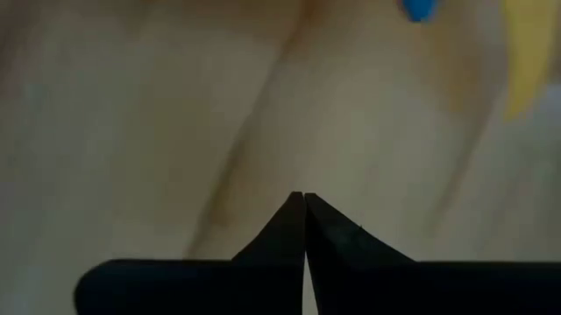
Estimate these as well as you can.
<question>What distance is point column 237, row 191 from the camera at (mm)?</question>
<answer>roughly 120 millimeters</answer>
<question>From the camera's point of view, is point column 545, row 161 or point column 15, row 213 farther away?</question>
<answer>point column 545, row 161</answer>
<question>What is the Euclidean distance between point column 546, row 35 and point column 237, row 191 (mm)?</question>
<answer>roughly 163 millimeters</answer>
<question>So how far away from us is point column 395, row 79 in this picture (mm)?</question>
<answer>roughly 141 millimeters</answer>
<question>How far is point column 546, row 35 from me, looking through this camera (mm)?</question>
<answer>roughly 134 millimeters</answer>
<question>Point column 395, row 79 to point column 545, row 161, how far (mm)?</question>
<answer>roughly 165 millimeters</answer>
